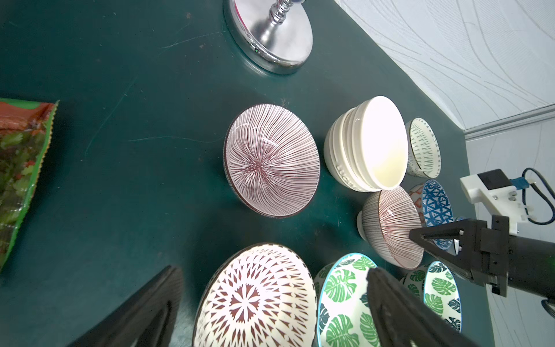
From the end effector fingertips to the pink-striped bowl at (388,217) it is 270 millimeters.
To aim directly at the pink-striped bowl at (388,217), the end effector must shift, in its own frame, down.
